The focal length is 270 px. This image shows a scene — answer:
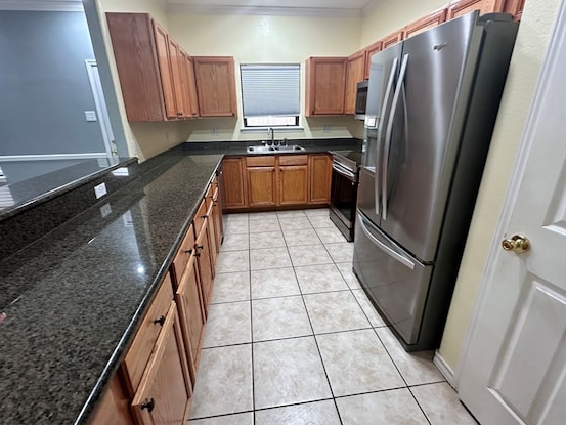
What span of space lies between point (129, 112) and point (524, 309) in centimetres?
276

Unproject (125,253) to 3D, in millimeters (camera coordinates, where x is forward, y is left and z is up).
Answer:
(1004, 596, -153)

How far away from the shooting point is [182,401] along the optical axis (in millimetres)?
1157

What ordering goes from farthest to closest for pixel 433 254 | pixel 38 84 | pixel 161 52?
1. pixel 38 84
2. pixel 161 52
3. pixel 433 254

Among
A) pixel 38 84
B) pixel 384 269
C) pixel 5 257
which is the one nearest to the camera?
pixel 5 257

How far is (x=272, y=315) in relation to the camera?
6.32 ft

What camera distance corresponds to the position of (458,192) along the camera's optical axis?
127 cm

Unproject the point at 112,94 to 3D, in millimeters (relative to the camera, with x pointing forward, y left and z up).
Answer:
(2056, 1342, 925)

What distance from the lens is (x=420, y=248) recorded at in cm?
141

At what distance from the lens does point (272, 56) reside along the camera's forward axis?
365cm

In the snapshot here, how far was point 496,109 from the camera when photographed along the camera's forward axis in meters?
1.14

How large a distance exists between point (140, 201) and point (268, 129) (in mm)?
2715

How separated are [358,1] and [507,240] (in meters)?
3.57

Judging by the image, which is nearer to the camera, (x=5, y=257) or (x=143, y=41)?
(x=5, y=257)

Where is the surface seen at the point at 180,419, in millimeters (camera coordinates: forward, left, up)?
(1112, 423, -851)

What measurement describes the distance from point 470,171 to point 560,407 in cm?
91

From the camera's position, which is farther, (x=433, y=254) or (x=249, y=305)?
(x=249, y=305)

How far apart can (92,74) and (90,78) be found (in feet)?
0.19

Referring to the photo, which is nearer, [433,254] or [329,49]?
[433,254]

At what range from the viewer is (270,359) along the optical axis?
1.59 meters

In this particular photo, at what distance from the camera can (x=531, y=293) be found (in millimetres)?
983

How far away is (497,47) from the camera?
41.4 inches

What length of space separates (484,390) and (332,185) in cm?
254
